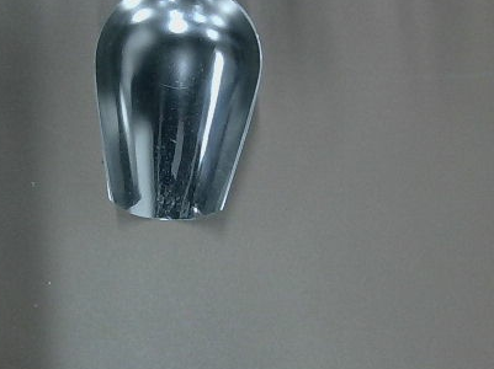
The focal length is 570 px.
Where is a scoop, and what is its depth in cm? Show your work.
Pixel: (178, 46)
Endpoints: (102, 28), (254, 28)
Span in the image = 254 − 102 = 152 px
Real span ≈ 8.7 cm
Depth = focal length × real span / span in the image = 570 × 8.7 / 152 = 32.6 cm
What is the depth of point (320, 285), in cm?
37.1
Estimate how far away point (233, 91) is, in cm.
33.5
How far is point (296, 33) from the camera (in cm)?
37.4
